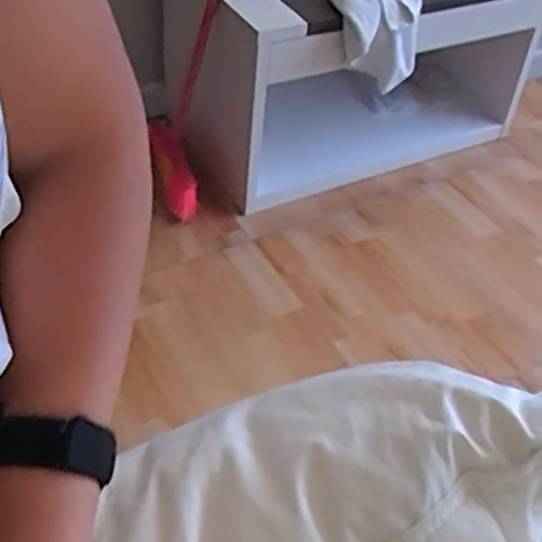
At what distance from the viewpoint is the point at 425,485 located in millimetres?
382

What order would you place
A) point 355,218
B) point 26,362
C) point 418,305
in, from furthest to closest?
point 355,218 > point 418,305 > point 26,362

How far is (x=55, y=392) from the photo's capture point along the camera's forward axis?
34.2cm

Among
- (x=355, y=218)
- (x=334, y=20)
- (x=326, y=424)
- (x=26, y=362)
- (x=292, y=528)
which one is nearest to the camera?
(x=26, y=362)

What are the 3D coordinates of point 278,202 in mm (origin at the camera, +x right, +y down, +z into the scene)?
(18, -172, 1837)

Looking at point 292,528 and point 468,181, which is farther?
point 468,181

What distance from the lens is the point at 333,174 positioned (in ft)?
6.138

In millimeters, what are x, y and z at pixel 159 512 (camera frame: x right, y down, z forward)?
(-58, 126, 399)

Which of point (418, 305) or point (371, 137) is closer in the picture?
point (418, 305)

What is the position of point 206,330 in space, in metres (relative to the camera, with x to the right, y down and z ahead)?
(-0.131, 0.121, 1.539)

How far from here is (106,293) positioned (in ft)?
1.167

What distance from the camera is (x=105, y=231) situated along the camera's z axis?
356mm

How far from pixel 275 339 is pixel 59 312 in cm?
118.9

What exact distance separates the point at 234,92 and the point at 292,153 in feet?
1.207

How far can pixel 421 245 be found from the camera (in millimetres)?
1719

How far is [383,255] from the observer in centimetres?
171.3

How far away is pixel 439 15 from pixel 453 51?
17.0 cm

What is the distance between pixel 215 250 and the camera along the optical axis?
169.3cm

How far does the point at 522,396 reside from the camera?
0.436 meters

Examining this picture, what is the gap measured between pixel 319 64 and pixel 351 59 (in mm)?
68

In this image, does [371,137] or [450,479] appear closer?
[450,479]

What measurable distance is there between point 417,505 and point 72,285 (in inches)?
7.90

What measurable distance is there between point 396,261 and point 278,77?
50.4cm
